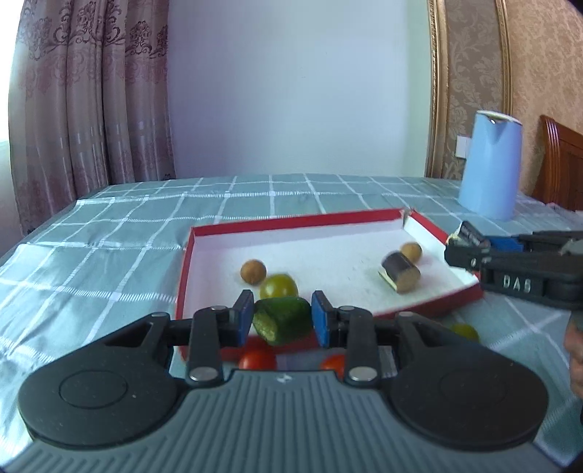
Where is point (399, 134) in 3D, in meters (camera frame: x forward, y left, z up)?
(1.056, -0.493, 0.421)

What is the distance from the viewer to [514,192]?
0.444 meters

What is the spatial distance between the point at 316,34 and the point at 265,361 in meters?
1.228

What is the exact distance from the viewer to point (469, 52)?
73.7cm

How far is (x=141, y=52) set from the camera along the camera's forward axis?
2.979ft

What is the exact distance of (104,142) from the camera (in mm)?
840

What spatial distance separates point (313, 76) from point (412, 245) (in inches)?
39.17

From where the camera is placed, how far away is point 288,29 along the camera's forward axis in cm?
95.1

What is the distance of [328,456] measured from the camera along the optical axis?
3.6 cm

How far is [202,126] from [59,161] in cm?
71.2

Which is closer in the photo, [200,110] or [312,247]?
[312,247]

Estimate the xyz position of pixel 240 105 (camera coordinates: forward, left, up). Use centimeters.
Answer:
(113.8, 20.6, 57.7)

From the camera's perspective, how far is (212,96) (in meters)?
1.137

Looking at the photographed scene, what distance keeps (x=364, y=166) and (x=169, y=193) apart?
880 millimetres

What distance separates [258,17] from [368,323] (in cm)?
132.3

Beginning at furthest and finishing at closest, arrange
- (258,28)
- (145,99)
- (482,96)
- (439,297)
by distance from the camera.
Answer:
(145,99), (258,28), (482,96), (439,297)

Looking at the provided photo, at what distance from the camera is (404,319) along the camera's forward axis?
9.0 cm

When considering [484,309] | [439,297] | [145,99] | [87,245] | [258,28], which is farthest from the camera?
[145,99]

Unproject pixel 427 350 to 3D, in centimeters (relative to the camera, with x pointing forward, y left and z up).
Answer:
(6.5, -4.1, -3.4)

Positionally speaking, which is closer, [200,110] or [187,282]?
[187,282]

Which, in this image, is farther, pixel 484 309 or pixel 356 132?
pixel 356 132

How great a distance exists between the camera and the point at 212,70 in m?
1.082

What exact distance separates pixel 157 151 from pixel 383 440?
56.27 inches
